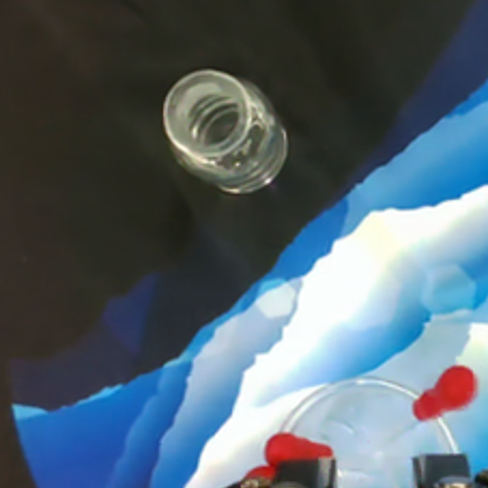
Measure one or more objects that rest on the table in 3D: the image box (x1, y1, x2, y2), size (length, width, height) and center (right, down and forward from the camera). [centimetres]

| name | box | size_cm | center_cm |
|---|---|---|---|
| clear glass cup | [163, 69, 288, 193] | [4.5, 4.1, 7.5] | [-0.3, -4.6, 43.0] |

